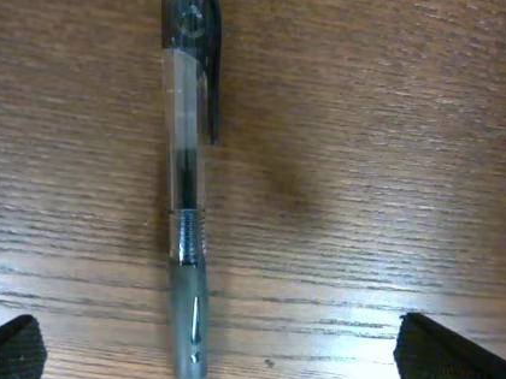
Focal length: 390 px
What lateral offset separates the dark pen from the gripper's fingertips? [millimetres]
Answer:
8 mm left, approximately.
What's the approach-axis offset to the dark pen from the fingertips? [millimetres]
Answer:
Estimated 39 mm.
